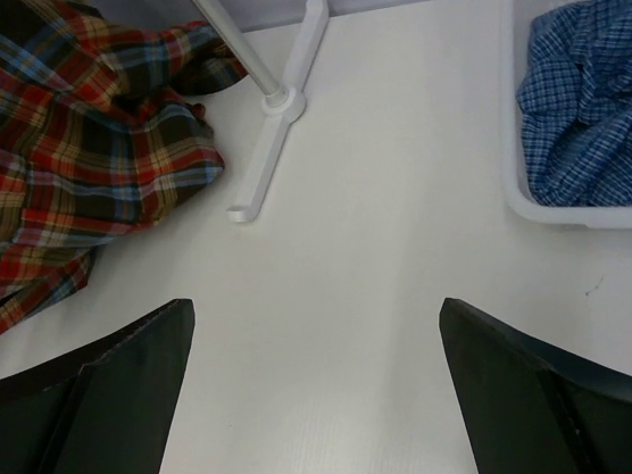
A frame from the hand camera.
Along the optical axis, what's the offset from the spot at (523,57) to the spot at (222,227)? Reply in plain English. Relative to the spot at (523,57), the spot at (222,227) is further back by 16.5 centimeters.
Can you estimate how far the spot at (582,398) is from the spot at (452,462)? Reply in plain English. Measured in 3D, the distance from the spot at (452,462) to the spot at (582,398) is 38.4 centimeters.
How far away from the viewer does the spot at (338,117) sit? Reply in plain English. Relative to the camera, the spot at (338,117) sits at a depth of 60.0 centimeters.
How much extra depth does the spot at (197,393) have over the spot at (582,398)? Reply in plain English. The extra depth of the spot at (197,393) over the spot at (582,398) is 44.9 centimeters.
